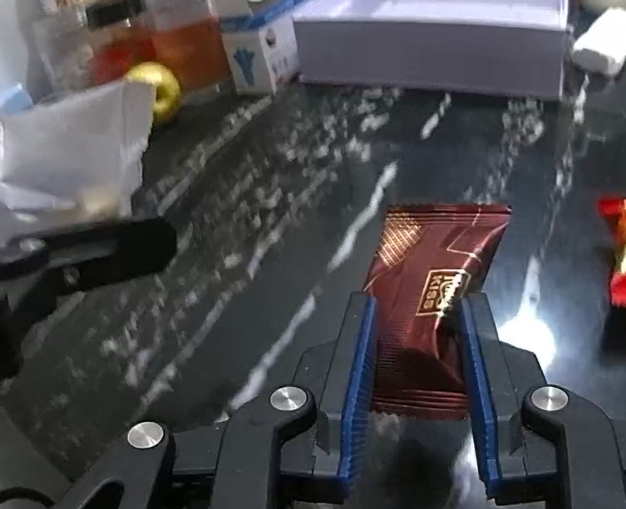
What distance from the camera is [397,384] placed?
0.115 m

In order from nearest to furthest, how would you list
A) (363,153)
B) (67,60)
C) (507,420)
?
(507,420) → (363,153) → (67,60)

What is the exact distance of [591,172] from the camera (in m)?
0.244

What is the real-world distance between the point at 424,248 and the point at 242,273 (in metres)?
0.134

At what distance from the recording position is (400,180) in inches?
10.84

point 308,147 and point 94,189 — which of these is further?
point 308,147

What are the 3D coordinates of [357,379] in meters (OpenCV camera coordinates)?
(0.007, 0.023, 0.086)

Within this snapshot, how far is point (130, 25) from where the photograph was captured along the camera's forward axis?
37.4 cm

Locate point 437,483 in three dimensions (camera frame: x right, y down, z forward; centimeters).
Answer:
(4.0, 8.3, 15.3)

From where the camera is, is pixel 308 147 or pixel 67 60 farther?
pixel 67 60

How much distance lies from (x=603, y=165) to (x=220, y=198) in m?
0.239

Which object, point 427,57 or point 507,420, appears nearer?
point 507,420

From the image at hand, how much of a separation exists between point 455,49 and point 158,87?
0.237m

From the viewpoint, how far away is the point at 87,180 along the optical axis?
112mm

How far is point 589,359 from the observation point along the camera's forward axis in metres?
0.168

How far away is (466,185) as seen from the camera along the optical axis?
0.259 m

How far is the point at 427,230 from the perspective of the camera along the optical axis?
13.7 cm

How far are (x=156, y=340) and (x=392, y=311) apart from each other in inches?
5.79

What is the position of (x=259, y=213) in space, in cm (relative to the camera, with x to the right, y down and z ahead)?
(-3.1, -2.3, 28.0)

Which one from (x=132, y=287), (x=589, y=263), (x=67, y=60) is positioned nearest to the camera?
(x=589, y=263)

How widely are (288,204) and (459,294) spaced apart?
0.566 feet

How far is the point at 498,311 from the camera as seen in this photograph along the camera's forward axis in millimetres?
197

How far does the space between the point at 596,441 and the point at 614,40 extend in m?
0.402
